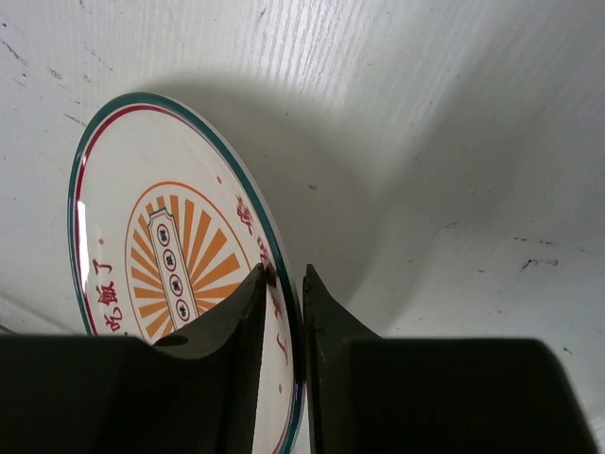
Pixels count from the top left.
How far away does the spot at pixel (589, 158) sit from the point where this was shot?
=> 13.1 cm
With the spot at pixel (403, 252) as zero, what's the depth of the spot at pixel (169, 265)?
=> 2.8 cm
The spot at pixel (489, 249) is it farther from camera than the spot at pixel (241, 298)?
=> yes
Camera distance of the spot at pixel (32, 163)?
=> 23.1 cm
Depth of the spot at pixel (358, 180) from the viewer?
=> 16.5 cm
